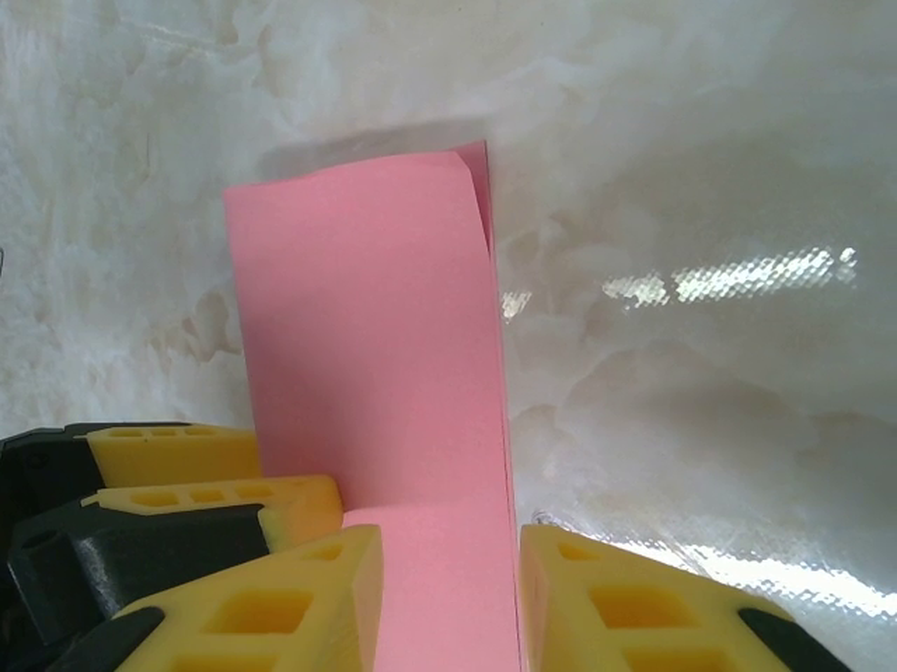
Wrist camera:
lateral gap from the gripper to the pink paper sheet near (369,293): 23 millimetres to the left
